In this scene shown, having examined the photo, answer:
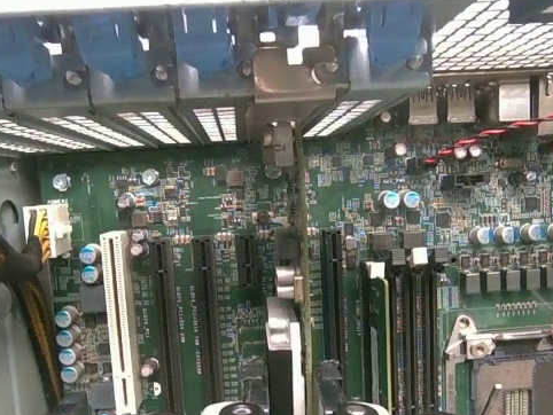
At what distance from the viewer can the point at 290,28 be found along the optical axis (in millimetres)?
109

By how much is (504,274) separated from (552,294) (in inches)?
1.23

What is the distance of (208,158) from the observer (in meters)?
0.218

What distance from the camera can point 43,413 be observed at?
207mm

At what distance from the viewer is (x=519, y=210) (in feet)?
0.753

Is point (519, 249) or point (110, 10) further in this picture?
point (519, 249)

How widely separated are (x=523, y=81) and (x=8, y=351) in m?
0.249

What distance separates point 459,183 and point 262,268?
0.103 m

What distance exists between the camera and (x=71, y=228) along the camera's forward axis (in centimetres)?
21.3

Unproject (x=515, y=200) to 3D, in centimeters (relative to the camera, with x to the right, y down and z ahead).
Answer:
(12.0, -0.4, 22.9)

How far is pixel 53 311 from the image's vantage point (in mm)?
213

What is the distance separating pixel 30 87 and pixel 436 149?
0.180 m

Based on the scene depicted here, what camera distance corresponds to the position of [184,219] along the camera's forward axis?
218 millimetres

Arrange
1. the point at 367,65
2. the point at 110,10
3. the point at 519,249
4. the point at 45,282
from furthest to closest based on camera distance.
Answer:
the point at 519,249
the point at 45,282
the point at 367,65
the point at 110,10

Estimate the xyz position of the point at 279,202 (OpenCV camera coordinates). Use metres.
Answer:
(0.001, -0.002, 0.221)

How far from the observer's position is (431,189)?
0.226 metres

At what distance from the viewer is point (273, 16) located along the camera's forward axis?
0.105 metres

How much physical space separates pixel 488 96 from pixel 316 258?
0.353 feet

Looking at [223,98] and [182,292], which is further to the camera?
[182,292]

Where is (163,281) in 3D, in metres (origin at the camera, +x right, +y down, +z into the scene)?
(-0.054, 0.036, 0.214)

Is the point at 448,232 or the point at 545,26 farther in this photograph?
the point at 448,232

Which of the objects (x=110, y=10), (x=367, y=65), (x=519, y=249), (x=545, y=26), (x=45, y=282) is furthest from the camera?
(x=519, y=249)

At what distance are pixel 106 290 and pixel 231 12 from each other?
150 mm
